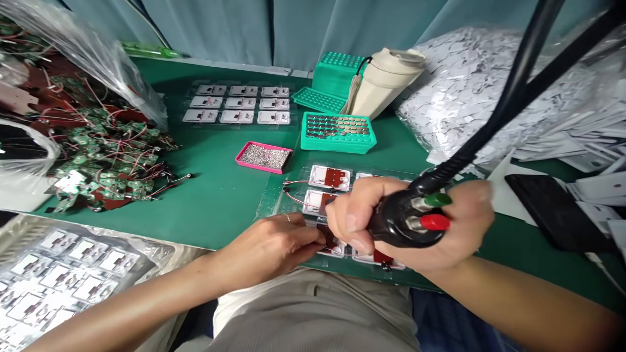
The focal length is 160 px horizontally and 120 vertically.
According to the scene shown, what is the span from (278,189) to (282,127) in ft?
0.62

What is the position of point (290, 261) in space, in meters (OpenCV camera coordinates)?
(-0.024, 0.119, 0.167)

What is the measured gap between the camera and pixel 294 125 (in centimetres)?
35.3

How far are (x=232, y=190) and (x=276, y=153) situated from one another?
124mm

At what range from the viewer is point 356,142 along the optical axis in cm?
31.2

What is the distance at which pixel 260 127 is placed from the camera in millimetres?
333

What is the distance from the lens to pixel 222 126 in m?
0.32

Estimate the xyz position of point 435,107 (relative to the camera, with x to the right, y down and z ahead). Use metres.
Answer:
(0.225, -0.172, 0.352)

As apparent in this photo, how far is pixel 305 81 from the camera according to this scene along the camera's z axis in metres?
0.47

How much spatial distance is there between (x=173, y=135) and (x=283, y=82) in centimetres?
34.9

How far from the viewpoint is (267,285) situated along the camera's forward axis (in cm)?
29.9

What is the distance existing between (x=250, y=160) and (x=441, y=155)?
373 mm

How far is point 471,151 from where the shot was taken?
9.3cm

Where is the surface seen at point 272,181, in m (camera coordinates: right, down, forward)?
(-0.073, 0.012, 0.279)

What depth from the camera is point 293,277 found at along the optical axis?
31.1cm

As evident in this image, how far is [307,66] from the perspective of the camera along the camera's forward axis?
20.07 inches
